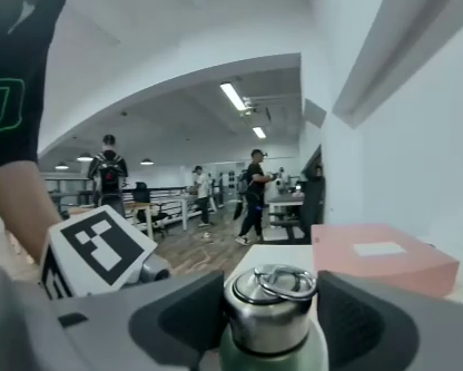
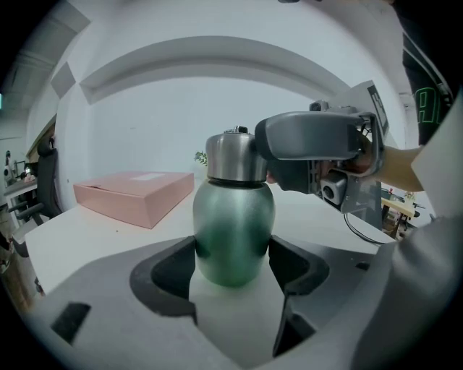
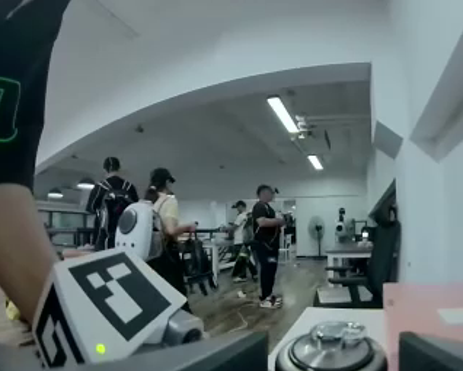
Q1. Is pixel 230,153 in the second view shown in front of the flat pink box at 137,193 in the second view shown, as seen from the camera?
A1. Yep.

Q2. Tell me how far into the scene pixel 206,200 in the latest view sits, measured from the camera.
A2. Approx. 205.1 inches.

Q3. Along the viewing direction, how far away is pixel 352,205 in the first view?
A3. Approx. 37.7 inches.

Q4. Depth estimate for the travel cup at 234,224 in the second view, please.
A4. Approx. 2.4 inches.

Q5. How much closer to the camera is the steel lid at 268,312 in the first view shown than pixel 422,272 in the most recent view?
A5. 26.9 inches.

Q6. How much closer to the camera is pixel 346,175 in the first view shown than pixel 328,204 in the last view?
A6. 131.0 inches.

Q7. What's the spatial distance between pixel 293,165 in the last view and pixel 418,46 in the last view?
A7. Approx. 165.0 inches.

